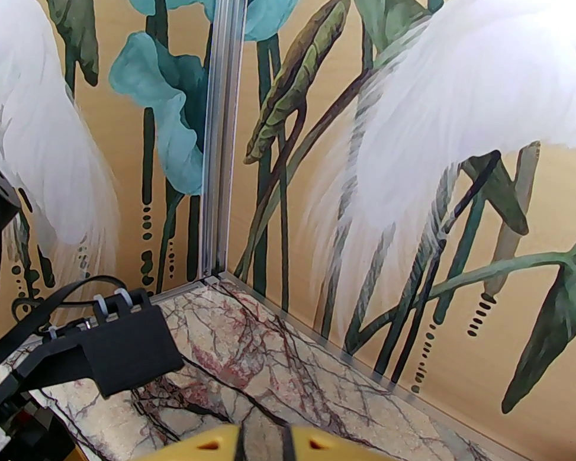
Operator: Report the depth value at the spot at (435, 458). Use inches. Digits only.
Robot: 13.9
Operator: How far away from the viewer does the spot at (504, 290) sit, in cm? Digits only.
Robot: 35.8
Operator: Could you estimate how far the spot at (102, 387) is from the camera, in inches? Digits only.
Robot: 5.6
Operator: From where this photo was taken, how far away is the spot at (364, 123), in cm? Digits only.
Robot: 43.3
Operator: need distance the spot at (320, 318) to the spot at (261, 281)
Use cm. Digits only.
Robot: 12.4
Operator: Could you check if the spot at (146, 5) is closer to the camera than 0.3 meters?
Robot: No.
